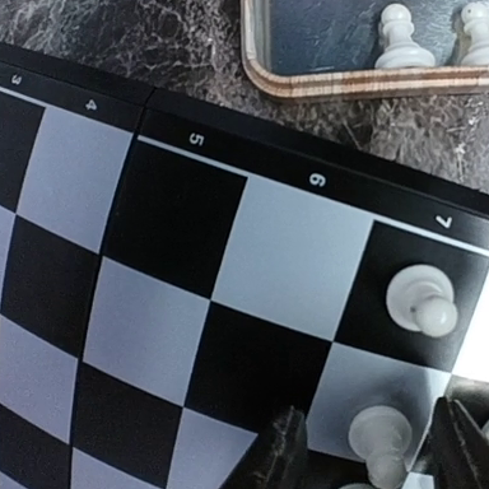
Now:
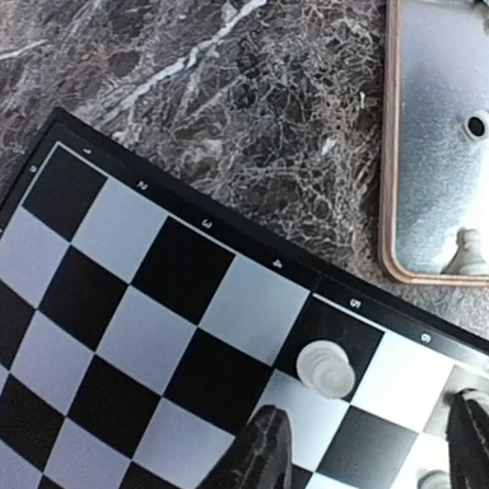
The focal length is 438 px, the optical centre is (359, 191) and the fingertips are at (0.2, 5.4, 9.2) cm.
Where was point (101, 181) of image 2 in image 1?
out of view
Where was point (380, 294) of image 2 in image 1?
[240, 122]
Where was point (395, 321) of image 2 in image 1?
[261, 158]
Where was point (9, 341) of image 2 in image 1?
out of view
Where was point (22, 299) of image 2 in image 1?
out of view
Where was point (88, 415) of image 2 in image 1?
out of view
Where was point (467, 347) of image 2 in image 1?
[398, 190]
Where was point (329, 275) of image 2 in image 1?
[160, 107]
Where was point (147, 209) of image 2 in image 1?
out of view
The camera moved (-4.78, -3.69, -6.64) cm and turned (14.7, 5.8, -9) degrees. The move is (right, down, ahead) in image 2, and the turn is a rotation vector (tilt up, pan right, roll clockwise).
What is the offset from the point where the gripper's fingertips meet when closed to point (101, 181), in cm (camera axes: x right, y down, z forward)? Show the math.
Match in image 1: out of view, so can't triangulate
Depth ~ 15.8 cm
Right of the camera ~ -10.6 cm
Down from the camera ~ -0.4 cm
From the fingertips = (right, down, depth) - fingertips = (-10.6, -0.4, 15.8) - (0.2, 5.4, 9.2) = (-10.8, -5.8, 6.6) cm
Between the fingers? no
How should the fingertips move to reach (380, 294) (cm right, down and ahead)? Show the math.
Match in image 1: (240, 122)
Lens distortion: small
With the camera's turn undone = (240, 122) rotated by (-14.7, -5.8, 9) degrees = (196, 213)
Parallax in x = 196 - 380 = -184 px
Pixels from centre = 196 - 359 = -163 px
Depth = (focal length * move right - pixels from centre * move ahead) / parallax = (438 * (-4.78) - (-163) * (-6.64)) / (-184) = (-2093.64 - 1082.32) / (-184) = -3175.96 / (-184) = 17.3 cm
Right of the camera = (x - centre x) * depth / focal length = (380 - 359) * 17.3 / 438 = 0.8 cm
Down from the camera = (y - centre y) * depth / focal length = (294 - 191) * 17.3 / 438 = 4.1 cm
From the fingertips = (right, down, depth) - fingertips = (0.8, 4.1, 17.3) - (0.2, 5.4, 9.2) = (0.6, -1.3, 8.1) cm
Between the fingers? no
